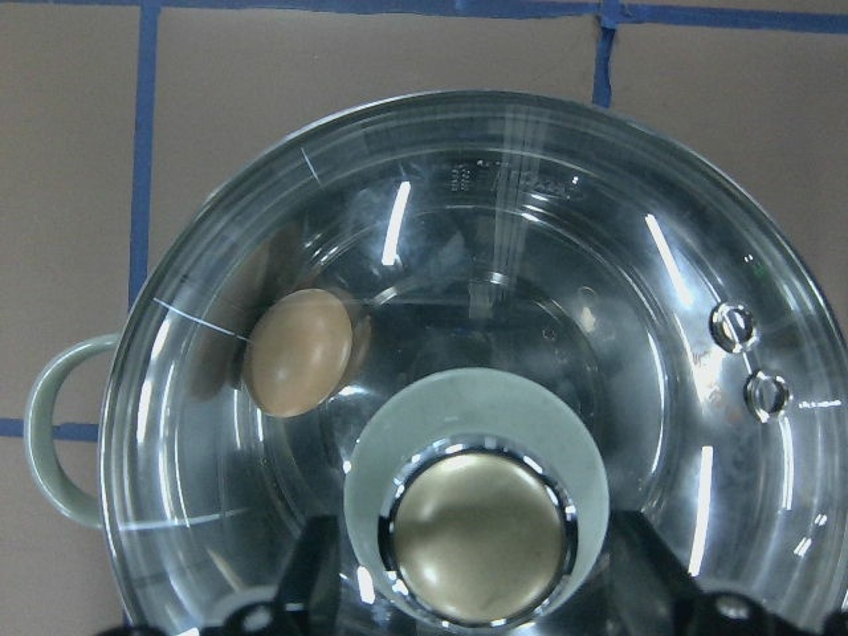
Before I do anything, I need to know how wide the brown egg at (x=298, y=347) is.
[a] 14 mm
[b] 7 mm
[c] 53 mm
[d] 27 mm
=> c
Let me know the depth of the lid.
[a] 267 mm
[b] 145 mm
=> a
